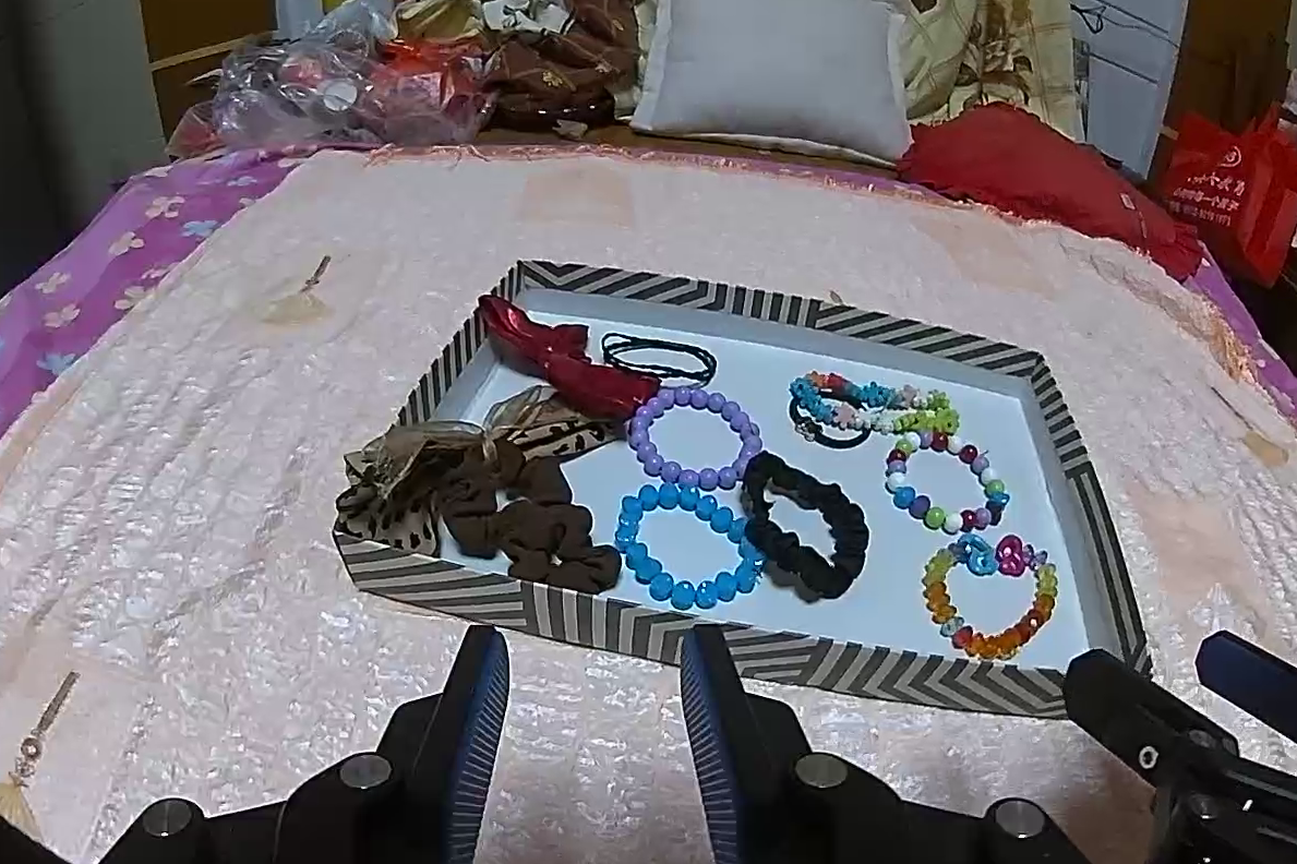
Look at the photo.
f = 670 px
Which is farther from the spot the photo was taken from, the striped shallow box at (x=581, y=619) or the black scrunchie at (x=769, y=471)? black scrunchie
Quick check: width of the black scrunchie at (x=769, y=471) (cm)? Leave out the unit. 6.5
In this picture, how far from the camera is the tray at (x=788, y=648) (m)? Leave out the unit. 0.214
